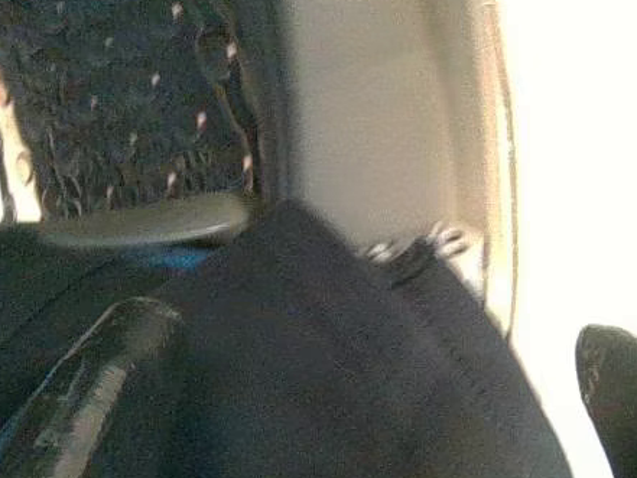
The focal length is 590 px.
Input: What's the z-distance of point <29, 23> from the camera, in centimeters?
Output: 46.1
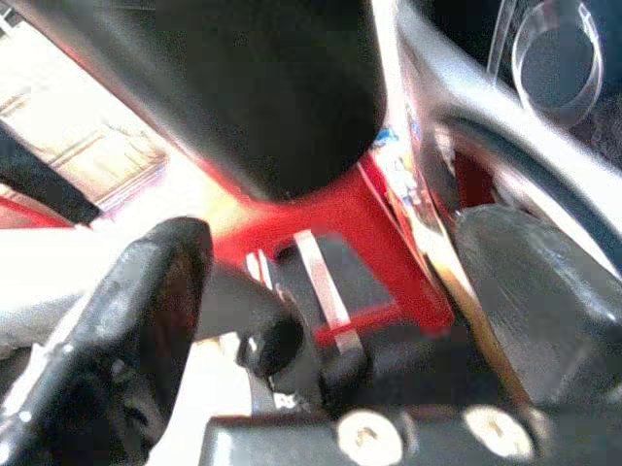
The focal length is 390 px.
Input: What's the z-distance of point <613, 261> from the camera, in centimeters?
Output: 23.8
